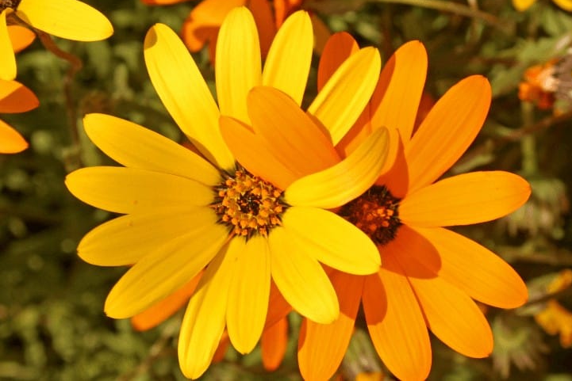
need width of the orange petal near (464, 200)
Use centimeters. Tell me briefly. Edge to edge, the orange petal near (464, 200) spans 0.9 cm.
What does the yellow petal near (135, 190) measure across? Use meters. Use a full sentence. To fit around the yellow petal near (135, 190), the fingers should spread 0.008 m.
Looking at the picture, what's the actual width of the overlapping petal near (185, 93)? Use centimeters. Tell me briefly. The overlapping petal near (185, 93) measures 0.9 cm across.
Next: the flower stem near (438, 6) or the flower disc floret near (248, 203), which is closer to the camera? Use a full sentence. Of the flower stem near (438, 6) and the flower disc floret near (248, 203), the lower depth value goes to the flower disc floret.
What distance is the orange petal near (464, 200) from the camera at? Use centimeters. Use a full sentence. From the viewpoint of this photo, the orange petal near (464, 200) is 21.4 cm away.
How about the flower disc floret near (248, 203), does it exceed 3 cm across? no
